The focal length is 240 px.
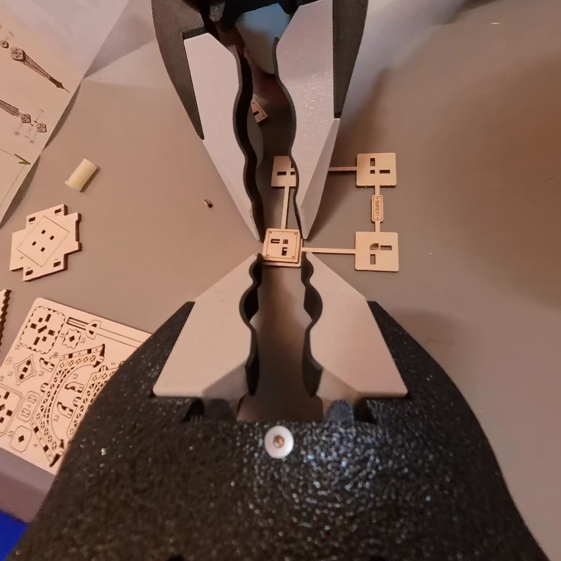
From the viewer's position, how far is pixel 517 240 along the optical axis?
0.456ft

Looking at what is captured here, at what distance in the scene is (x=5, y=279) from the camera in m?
0.18

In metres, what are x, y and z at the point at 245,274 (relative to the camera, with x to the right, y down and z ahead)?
(-0.017, -0.003, 0.112)

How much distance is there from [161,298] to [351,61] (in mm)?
166

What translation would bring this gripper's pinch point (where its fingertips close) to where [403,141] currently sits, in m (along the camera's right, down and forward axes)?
(0.086, -0.083, 0.013)

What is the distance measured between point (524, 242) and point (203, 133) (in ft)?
0.63

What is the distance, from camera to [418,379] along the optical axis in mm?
67

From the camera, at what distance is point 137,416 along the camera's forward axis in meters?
0.06

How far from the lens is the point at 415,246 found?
0.480ft

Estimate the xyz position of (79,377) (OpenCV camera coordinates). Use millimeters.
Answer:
(-130, 63, 152)

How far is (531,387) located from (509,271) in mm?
62

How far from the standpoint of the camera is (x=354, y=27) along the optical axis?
9.6 cm

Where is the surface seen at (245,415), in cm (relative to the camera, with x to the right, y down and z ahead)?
(-2.0, 7.8, 13.5)

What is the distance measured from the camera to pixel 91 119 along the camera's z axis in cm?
21.5

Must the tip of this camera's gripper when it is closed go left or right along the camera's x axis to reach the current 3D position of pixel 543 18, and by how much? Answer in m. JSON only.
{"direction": "right", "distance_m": 0.195}

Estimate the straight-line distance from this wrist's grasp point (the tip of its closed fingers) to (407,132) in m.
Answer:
0.13

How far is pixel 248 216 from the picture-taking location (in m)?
0.14

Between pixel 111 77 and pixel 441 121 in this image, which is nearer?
pixel 441 121

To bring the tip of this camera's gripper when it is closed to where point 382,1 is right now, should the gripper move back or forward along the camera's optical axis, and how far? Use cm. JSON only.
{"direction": "forward", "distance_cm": 4.8}

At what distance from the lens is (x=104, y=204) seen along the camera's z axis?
0.616ft

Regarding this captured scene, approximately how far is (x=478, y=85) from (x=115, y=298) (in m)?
0.30

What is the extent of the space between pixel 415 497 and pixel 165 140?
0.818 feet

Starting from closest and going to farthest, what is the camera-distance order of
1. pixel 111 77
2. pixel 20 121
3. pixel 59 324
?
pixel 59 324 < pixel 20 121 < pixel 111 77

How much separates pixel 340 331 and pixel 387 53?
0.766 ft

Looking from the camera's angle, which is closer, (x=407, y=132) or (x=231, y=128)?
(x=231, y=128)

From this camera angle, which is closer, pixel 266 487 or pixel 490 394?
pixel 266 487

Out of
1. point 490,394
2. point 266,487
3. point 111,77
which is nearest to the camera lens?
point 266,487
